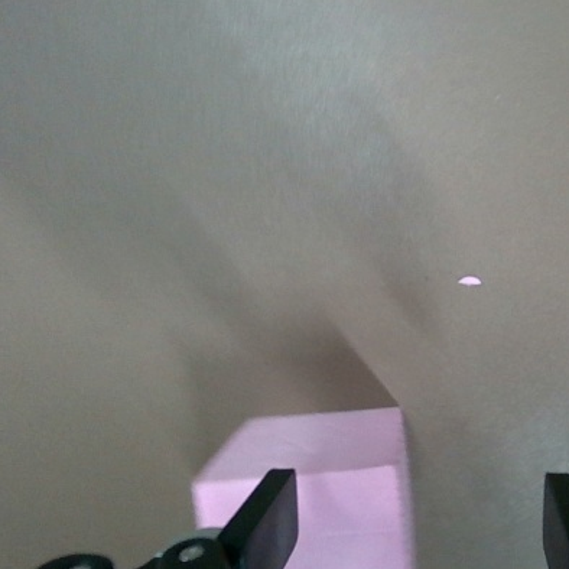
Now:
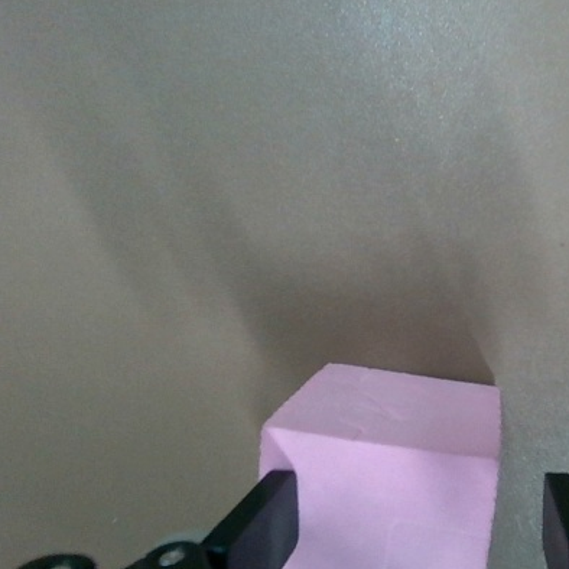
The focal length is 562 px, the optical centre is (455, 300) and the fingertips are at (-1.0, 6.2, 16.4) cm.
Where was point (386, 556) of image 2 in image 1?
[321, 565]
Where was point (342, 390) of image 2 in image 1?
[262, 439]
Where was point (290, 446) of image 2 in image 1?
[220, 495]
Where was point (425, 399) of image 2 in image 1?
[335, 430]
